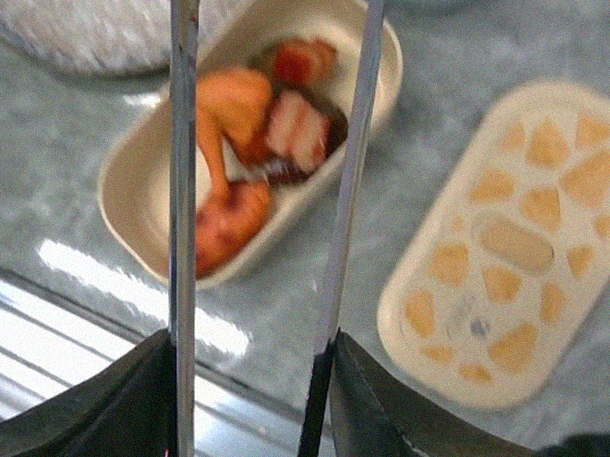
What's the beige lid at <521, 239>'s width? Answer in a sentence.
For the beige lid at <521, 239>, the width is 10.2 cm.
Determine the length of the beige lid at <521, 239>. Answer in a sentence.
Tip to tip, the beige lid at <521, 239> measures about 18.8 cm.
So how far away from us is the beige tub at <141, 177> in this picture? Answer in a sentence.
From the viewpoint of this photo, the beige tub at <141, 177> is 34.4 cm away.
